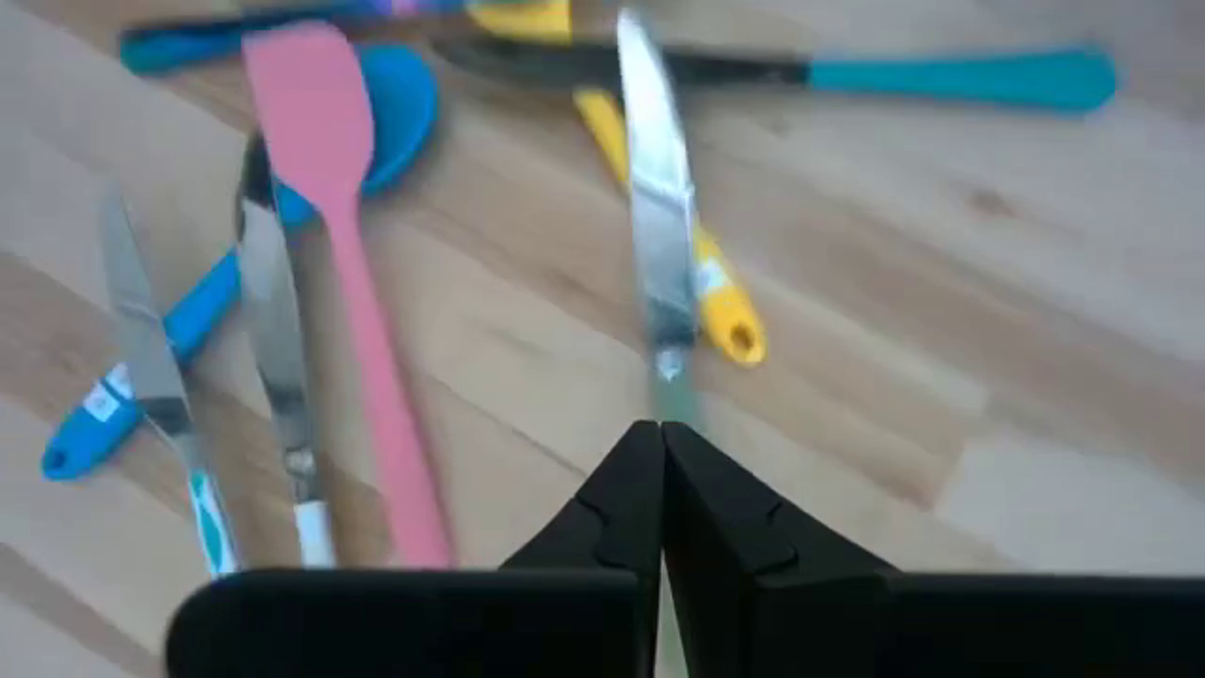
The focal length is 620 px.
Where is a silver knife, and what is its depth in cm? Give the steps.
Location: (157, 383)
Endpoints: (134, 395), (181, 379)
Size in the image = √((181 − 134)² + (395 − 379)²) = 50 px
True size ≈ 1.8 cm
Distance from the camera = focal length × true size / size in the image = 620 × 1.8 / 50 = 22.3 cm
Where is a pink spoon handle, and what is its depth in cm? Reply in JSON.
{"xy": [403, 471], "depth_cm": 20.8}
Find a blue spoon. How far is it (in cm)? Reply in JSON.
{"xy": [102, 420], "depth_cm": 21.7}
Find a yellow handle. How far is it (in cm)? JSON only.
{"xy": [729, 328], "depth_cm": 20.1}
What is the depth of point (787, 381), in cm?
20.5
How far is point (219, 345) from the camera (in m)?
0.23
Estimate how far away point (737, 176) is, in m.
0.22
